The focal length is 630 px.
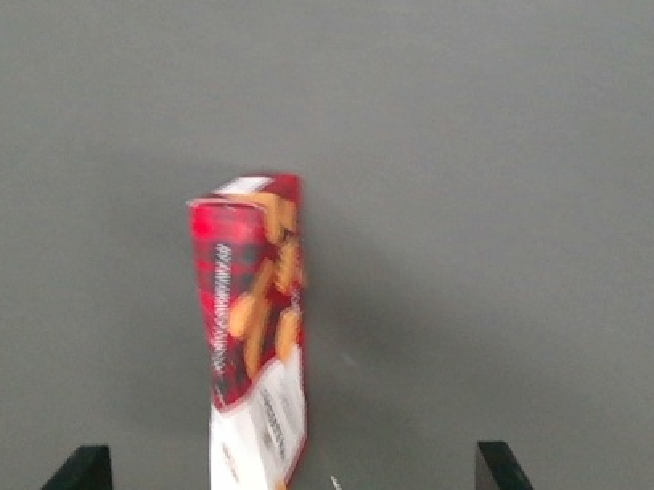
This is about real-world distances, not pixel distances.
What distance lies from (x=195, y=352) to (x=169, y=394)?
45mm

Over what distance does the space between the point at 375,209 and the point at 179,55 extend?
0.576 ft

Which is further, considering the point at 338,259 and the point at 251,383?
the point at 338,259

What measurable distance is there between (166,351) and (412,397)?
198 mm

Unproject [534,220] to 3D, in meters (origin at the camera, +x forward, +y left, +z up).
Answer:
(0.438, -0.146, 0.017)

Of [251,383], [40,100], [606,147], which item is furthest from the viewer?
[40,100]

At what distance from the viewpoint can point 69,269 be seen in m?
0.490

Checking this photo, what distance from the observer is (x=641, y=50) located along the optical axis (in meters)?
0.401

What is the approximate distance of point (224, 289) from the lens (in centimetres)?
35.6

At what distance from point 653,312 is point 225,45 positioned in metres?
0.358

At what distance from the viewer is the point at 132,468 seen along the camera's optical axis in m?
0.529

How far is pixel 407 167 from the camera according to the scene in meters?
0.439

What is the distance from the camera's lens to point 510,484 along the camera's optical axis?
123mm

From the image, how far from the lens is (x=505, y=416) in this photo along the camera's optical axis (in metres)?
0.478

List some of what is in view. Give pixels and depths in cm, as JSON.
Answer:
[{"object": "box", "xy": [253, 355], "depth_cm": 39.1}]

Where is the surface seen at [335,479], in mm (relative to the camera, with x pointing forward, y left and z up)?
(508, -7, -192)

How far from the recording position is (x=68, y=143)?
46.4cm

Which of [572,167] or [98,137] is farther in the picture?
[98,137]
